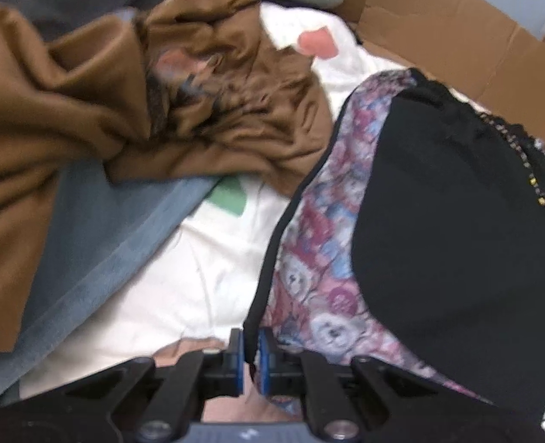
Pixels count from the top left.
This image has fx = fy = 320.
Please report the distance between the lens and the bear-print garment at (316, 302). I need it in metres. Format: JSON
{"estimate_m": 0.232}

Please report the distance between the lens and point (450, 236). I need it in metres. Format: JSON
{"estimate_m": 0.294}

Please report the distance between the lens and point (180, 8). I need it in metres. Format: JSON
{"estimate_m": 0.278}

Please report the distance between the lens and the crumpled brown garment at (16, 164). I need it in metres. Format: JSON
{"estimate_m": 0.128}

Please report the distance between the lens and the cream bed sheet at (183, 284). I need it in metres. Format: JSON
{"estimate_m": 0.222}

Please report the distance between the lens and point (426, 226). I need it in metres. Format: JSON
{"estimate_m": 0.294}

